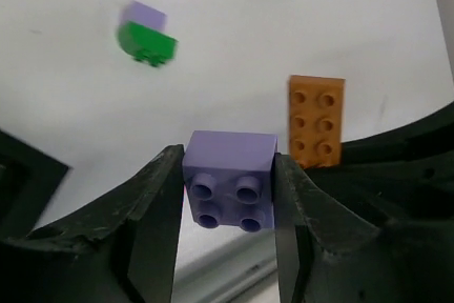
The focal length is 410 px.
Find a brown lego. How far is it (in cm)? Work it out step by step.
Location: (315, 98)
Endpoints: (289, 122), (341, 122)
Apparent size = 341 - 289 = 52 px
True size ~ 2.9 cm
Depth = focal length * true size / apparent size = 410 * 2.9 / 52 = 22.9 cm
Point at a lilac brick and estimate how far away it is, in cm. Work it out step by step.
Location: (227, 166)
Endpoints: (226, 224), (231, 132)
Apparent size = sqrt((231 - 226)**2 + (224 - 132)**2) = 92 px
True size ~ 3.4 cm
Depth = focal length * true size / apparent size = 410 * 3.4 / 92 = 15.2 cm
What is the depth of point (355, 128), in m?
0.571
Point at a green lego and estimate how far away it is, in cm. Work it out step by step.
Location: (143, 43)
Endpoints: (118, 34), (174, 56)
Apparent size = sqrt((174 - 118)**2 + (56 - 34)**2) = 60 px
True size ~ 5.2 cm
Depth = focal length * true size / apparent size = 410 * 5.2 / 60 = 35.5 cm
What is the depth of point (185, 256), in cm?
40.0
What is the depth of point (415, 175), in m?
0.217
